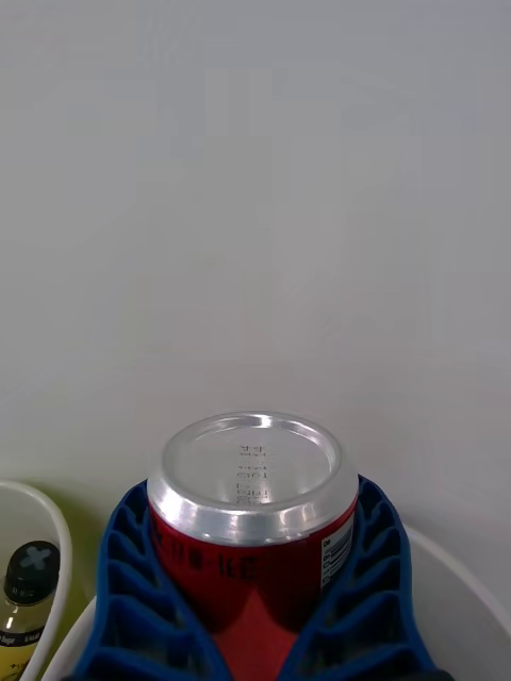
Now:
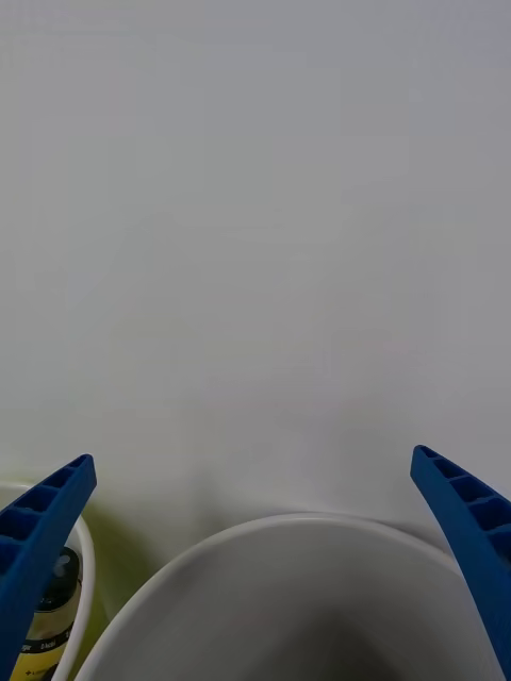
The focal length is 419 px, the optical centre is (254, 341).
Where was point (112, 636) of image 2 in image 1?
[91, 619]
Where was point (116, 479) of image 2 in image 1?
[95, 472]
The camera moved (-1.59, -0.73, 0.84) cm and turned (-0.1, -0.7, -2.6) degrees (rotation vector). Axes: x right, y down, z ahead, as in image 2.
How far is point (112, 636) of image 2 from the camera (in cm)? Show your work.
Match in image 1: (91, 619)
Lens distortion: too large to triangulate
Depth by eye: about 19.2 cm
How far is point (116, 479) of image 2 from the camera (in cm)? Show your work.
Match in image 1: (95, 472)
Lens distortion: small
Without the rotation = (95, 472) rotated by (0.1, 0.7, 2.6) degrees = (95, 463)
Parallax in x = 95 - 116 = -21 px
Pixels from centre = 95 - 254 = -159 px
Depth = (focal length * move right - pixels from centre * move ahead) / parallax = (419 * (-1.59) - (-159) * 0.84) / (-21) = (-666.21 - (-133.56)) / (-21) = -532.65 / (-21) = 25.4 cm
